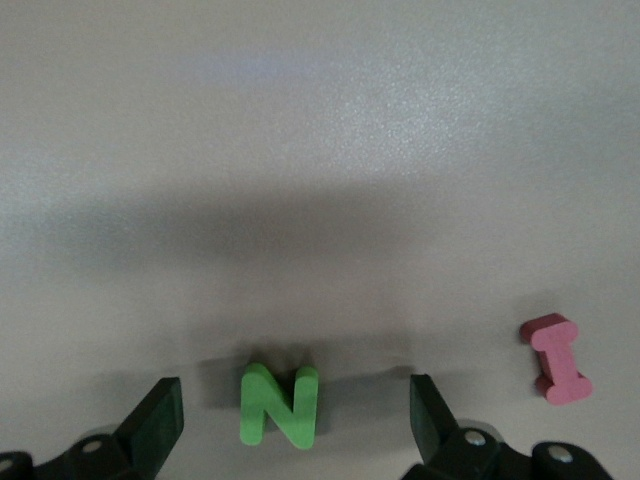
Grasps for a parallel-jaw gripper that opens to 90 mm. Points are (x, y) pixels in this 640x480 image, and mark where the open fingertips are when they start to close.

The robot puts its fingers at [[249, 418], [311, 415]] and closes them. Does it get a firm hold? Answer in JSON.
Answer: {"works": false, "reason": "too_narrow"}

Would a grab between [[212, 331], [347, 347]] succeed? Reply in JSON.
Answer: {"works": false, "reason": "misses"}

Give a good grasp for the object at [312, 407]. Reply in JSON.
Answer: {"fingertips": [[213, 399], [345, 405]]}

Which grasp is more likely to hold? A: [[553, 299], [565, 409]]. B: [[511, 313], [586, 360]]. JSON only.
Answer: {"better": "A", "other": "slips"}

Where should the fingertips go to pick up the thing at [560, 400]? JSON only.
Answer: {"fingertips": [[531, 417], [582, 294]]}

